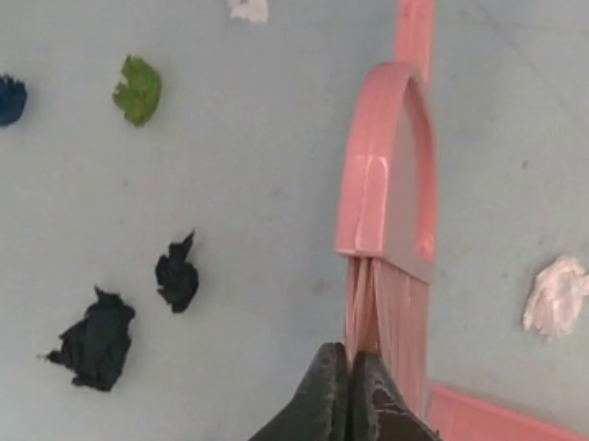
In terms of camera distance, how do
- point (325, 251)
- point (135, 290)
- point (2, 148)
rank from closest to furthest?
point (325, 251) → point (135, 290) → point (2, 148)

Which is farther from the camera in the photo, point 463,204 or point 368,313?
point 463,204

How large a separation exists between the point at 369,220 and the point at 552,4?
0.978 ft

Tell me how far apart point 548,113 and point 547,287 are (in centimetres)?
9.6

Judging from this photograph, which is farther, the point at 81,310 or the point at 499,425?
the point at 81,310

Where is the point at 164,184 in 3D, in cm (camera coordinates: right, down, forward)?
(-9.0, -2.4, 51.6)

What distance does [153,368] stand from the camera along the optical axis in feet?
1.616

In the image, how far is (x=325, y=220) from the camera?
1.436 feet

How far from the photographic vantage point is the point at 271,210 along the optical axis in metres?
0.462

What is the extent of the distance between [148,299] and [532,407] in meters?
0.277

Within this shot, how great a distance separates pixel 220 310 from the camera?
47.0cm

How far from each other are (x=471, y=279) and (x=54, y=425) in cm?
33.8

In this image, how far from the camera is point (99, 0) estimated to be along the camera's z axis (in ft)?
1.929

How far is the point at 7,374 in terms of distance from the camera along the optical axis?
1.880 feet

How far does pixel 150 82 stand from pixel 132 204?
88 mm

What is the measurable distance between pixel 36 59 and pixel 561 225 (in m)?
0.456

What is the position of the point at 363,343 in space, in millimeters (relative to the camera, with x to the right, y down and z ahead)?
(15, 26, 145)

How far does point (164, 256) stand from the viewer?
49.6cm

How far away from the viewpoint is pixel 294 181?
0.456 m

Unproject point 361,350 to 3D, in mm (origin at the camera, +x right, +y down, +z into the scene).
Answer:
(14, 27, 144)

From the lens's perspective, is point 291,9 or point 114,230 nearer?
point 291,9

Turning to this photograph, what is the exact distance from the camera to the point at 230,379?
45.6cm

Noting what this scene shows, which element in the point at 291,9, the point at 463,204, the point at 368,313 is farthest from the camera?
the point at 291,9
